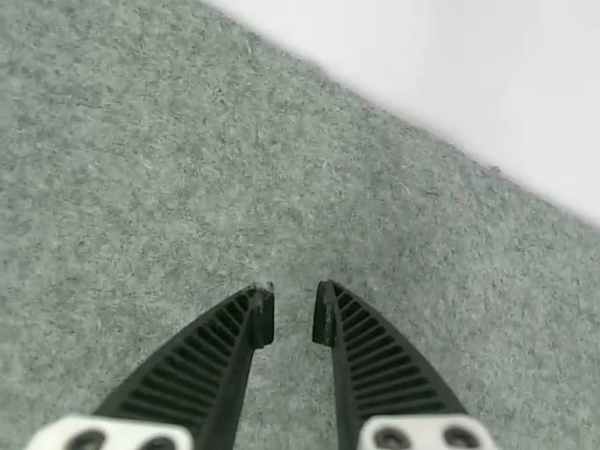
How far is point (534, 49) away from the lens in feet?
0.707

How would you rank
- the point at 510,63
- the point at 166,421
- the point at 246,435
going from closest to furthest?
the point at 166,421, the point at 246,435, the point at 510,63

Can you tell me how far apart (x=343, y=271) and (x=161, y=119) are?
0.129 metres

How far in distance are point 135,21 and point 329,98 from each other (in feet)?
0.396

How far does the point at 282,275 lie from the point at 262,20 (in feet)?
0.504

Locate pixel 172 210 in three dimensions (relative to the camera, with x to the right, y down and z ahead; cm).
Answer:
(-6.9, -0.8, 21.4)

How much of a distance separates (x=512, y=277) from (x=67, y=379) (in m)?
0.257

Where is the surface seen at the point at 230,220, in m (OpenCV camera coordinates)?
(-0.042, -0.003, 0.223)

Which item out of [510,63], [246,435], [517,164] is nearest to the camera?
[246,435]

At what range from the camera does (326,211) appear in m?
0.245

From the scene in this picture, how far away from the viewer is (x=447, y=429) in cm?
7.6

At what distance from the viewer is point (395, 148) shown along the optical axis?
0.277 metres

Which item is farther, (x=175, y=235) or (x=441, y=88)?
(x=441, y=88)

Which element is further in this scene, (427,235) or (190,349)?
(427,235)

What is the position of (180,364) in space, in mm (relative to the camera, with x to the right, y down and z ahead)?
(-27, 29, 90)

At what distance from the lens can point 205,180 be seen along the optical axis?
0.225m

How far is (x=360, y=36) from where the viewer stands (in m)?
0.243

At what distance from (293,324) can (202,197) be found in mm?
82

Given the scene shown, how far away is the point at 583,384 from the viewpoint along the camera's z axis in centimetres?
27.1

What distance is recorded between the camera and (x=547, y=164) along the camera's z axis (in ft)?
0.921

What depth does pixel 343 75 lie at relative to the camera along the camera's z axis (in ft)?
0.889

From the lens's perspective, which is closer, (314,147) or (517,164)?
(314,147)

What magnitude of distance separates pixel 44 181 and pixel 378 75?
0.193m
